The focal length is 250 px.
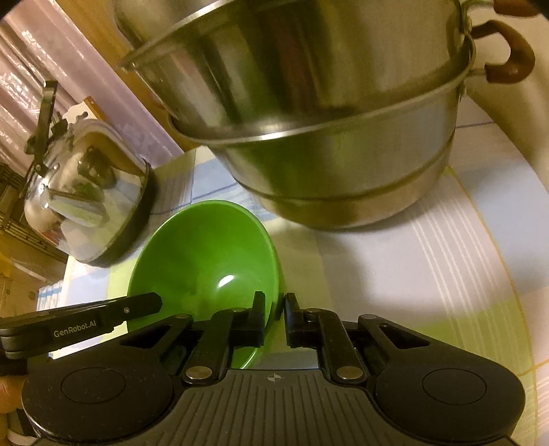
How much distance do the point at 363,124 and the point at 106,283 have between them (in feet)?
1.45

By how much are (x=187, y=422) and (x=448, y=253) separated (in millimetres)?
245

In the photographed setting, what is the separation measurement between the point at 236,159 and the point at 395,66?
0.12 metres

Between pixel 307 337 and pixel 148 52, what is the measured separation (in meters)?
0.15

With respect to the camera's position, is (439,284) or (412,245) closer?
(439,284)

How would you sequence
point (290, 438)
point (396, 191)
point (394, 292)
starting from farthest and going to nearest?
1. point (394, 292)
2. point (396, 191)
3. point (290, 438)

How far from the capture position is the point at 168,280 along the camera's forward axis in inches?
8.31

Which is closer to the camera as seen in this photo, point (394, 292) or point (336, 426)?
point (336, 426)

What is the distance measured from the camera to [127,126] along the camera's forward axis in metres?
1.21

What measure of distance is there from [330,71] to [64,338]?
206 millimetres

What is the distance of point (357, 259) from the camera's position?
23.6cm

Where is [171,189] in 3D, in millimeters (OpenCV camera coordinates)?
(-174, -86, 418)

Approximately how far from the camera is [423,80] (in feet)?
0.33

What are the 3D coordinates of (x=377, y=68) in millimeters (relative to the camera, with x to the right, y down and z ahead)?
(50, -81, 94)

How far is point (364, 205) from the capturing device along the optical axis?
0.640 ft

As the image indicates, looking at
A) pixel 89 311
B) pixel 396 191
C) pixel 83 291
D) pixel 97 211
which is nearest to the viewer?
pixel 89 311

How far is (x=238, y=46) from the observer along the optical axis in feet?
0.29

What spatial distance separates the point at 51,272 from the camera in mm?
1484

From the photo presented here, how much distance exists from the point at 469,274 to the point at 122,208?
1.467ft

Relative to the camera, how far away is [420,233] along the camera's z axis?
0.22 metres

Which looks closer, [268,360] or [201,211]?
[201,211]

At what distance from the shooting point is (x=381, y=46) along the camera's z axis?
0.08 m

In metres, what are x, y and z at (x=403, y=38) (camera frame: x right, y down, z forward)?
(0.062, -0.094, 0.080)
